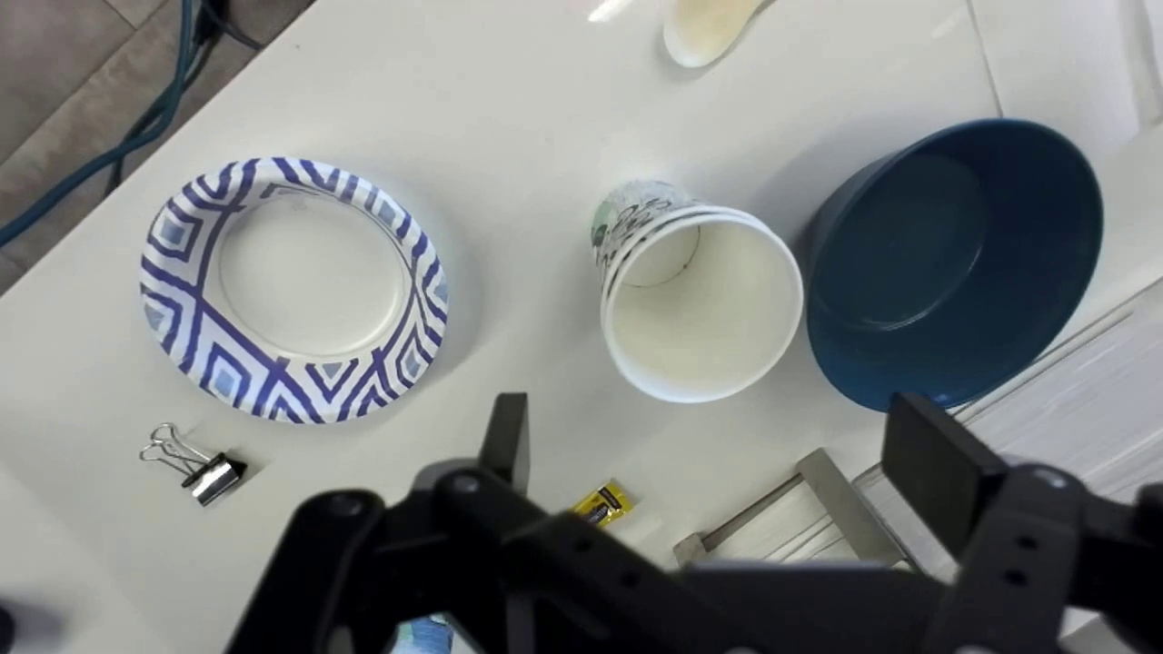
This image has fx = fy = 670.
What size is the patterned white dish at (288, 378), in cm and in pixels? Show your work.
Real span ≈ 14.8 cm
Edge pixels: (141, 290), (446, 290)
Apparent span = 446 − 141 = 305 px
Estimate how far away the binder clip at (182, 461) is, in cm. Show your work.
Real span ≈ 5.5 cm
Edge pixels: (149, 443), (230, 488)
Apparent span = √((230 − 149)² + (488 − 443)²) = 93 px
Distance from the camera = focal length × real span / apparent span = 670 × 5.5 / 93 = 39.6 cm
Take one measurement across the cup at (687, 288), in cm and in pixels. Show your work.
Real span ≈ 8.8 cm
Edge pixels: (600, 299), (800, 275)
Apparent span = √((800 − 600)² + (299 − 275)²) = 201 px
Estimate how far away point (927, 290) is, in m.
0.452
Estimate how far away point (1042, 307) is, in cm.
41.6
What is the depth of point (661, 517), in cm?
51.0
